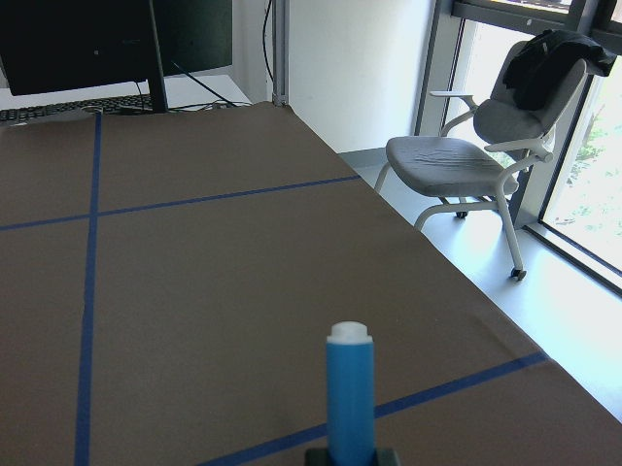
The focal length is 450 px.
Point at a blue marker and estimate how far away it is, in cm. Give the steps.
Position in the image: (348, 344)
Edge pixels: (328, 394), (373, 393)
Size in the image = sqrt((373 - 328)^2 + (394 - 393)^2) = 45 px
Real size: about 1.5 cm
Distance = focal length * real size / size in the image = 450 * 1.5 / 45 = 15.0 cm
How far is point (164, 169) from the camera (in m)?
0.731
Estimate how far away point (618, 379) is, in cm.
149.6
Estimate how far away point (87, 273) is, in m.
0.505
